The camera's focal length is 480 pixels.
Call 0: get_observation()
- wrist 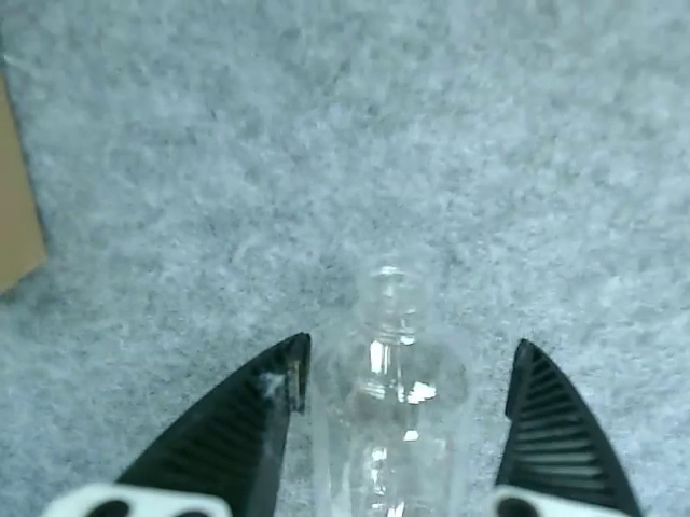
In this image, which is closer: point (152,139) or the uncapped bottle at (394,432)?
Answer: point (152,139)
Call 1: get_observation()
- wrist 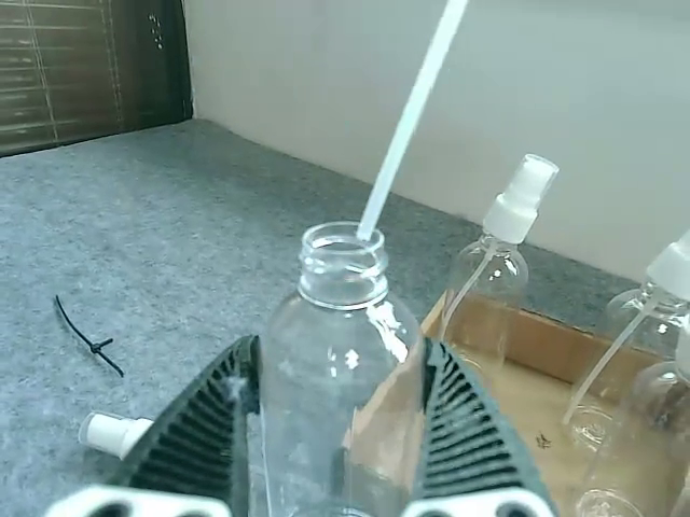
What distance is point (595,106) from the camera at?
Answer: around 40cm
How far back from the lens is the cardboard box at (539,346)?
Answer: around 31cm
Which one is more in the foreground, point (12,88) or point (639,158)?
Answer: point (639,158)
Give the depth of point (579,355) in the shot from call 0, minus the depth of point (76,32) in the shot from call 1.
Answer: -43cm
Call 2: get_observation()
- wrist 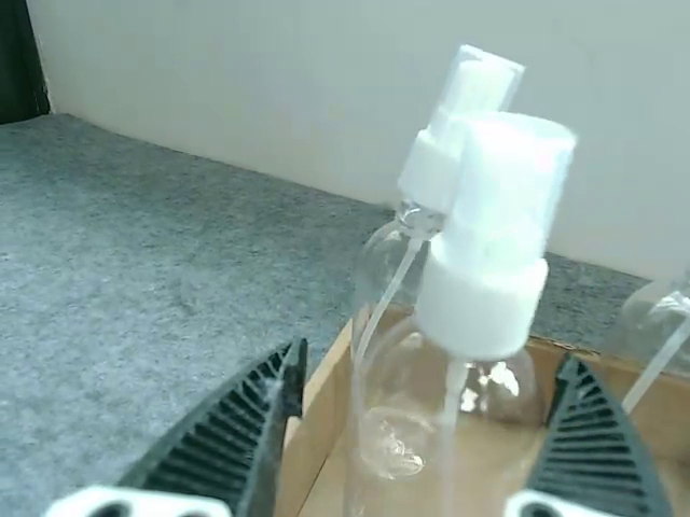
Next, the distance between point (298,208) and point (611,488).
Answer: around 34cm
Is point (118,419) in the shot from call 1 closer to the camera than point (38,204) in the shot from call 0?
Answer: no
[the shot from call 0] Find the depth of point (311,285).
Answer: around 14cm
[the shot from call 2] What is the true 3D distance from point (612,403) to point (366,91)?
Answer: around 33cm
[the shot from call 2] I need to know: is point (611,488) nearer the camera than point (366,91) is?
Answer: yes
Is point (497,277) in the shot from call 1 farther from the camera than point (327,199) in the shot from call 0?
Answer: yes
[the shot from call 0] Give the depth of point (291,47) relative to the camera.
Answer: around 11cm
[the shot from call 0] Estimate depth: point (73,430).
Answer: around 16cm
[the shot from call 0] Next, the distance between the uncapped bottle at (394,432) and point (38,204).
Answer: around 12cm
